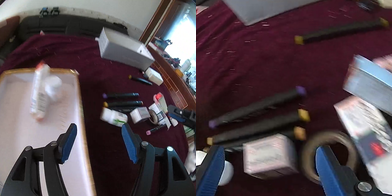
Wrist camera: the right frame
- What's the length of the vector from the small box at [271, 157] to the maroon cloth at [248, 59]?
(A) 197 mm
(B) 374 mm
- A
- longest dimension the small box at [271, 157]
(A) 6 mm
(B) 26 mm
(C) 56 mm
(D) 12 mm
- C
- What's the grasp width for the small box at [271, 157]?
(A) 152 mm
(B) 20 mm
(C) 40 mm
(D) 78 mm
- C
